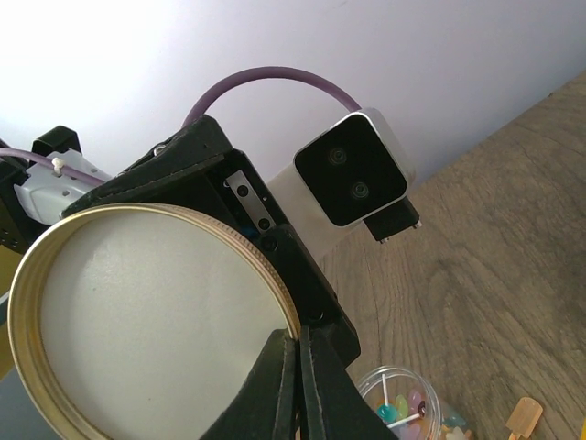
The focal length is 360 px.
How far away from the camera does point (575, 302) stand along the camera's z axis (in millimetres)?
286

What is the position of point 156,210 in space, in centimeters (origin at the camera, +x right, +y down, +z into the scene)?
(-3.5, -0.2, 9.1)

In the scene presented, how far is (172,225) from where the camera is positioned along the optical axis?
0.094m

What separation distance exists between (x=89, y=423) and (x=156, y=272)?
5.7cm

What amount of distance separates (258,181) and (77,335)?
0.105 metres

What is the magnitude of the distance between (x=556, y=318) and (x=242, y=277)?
308mm

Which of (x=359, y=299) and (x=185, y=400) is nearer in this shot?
(x=185, y=400)

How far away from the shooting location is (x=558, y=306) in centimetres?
29.3

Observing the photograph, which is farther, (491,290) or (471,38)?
(471,38)

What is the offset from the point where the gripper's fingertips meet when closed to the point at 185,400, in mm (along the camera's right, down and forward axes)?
(-33, 19, 10)

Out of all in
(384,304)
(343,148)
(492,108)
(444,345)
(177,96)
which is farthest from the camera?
(177,96)

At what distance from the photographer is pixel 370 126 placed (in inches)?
5.97

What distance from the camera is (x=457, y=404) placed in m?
0.298

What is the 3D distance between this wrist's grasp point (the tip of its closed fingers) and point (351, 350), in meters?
0.072

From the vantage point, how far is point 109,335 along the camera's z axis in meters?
0.104

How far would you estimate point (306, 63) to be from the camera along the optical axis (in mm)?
594

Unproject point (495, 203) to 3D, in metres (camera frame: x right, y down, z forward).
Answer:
(0.254, -0.021, 0.439)

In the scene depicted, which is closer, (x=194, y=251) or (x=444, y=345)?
(x=194, y=251)

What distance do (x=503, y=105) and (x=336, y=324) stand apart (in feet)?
1.932

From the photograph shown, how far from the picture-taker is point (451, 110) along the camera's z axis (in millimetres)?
602

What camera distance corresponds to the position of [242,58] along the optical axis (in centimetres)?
60.1

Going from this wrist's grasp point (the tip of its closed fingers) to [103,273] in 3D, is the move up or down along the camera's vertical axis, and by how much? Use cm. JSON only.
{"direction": "up", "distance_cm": 1.9}

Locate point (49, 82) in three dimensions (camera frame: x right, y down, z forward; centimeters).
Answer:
(-45.2, -25.7, 66.2)

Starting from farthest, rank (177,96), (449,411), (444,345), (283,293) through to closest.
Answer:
1. (177,96)
2. (444,345)
3. (449,411)
4. (283,293)

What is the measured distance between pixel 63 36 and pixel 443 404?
777 millimetres

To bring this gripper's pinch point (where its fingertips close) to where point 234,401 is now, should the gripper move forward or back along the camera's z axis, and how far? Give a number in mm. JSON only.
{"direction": "back", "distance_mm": 37}

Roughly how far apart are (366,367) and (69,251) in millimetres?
370
